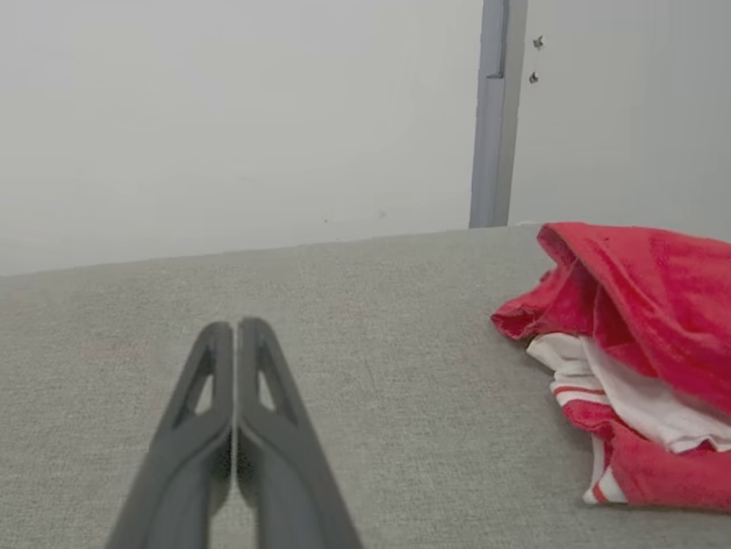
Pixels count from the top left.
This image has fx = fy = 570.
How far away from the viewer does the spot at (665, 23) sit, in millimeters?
706 mm
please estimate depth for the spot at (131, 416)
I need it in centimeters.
29.0 cm
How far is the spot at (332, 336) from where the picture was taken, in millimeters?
360 mm
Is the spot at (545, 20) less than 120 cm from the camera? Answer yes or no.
yes
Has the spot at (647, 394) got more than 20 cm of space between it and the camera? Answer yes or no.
yes
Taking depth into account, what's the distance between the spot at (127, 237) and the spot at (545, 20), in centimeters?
52.8 cm
